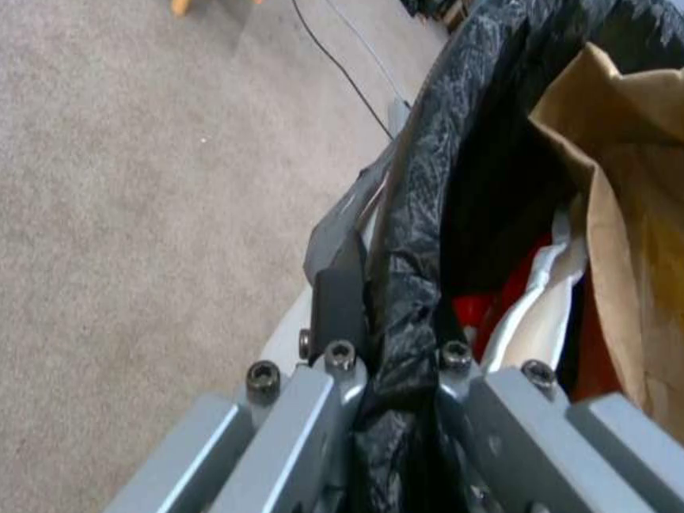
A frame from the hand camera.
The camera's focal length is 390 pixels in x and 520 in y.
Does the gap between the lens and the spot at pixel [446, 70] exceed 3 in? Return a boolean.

True

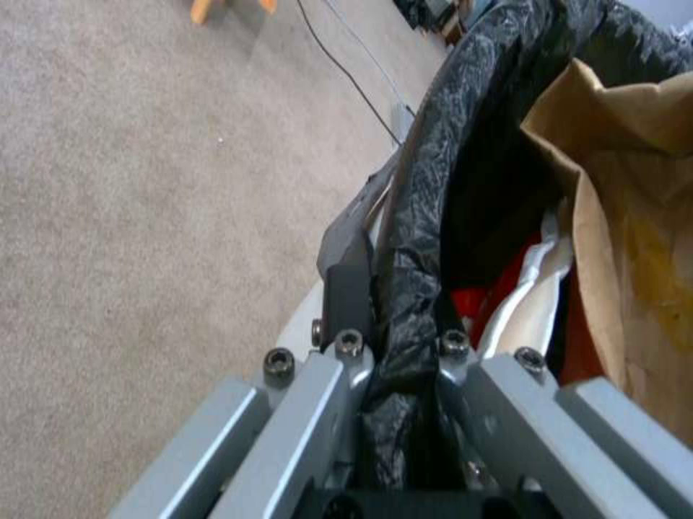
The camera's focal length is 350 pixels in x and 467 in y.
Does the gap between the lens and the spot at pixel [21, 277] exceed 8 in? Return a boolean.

True

